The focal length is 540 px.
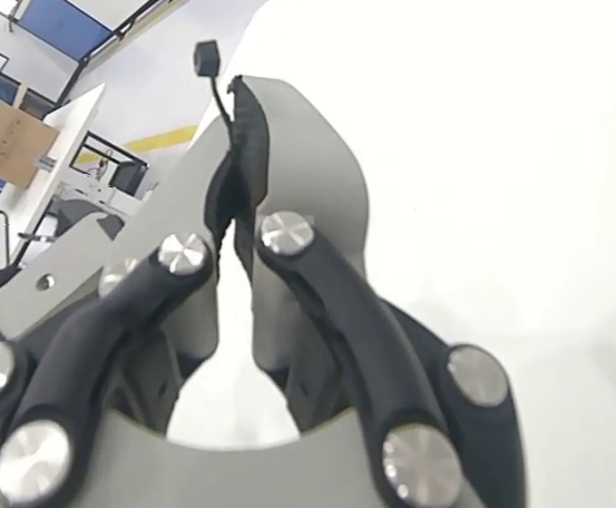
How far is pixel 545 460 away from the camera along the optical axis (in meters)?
0.236

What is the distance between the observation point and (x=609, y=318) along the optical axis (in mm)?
234

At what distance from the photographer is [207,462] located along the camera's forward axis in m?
0.069

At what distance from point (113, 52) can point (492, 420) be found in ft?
15.323

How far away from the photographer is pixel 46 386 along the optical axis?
0.071 meters

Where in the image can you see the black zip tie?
(220, 100)

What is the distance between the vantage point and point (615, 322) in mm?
232

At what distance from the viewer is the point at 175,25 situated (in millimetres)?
3037

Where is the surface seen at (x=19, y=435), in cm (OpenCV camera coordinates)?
(-3.6, 2.2, 6.6)

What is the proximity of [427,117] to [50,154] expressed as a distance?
1.419 m

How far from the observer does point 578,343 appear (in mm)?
240

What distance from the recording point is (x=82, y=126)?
4.336 ft

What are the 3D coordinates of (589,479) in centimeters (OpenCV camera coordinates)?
(10.1, 7.6, 22.4)

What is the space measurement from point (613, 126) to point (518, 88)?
0.061 metres

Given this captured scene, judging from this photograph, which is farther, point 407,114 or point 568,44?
point 407,114

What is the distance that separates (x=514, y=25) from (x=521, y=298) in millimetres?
177

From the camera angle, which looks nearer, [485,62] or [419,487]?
[419,487]

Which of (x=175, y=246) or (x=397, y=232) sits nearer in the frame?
(x=175, y=246)
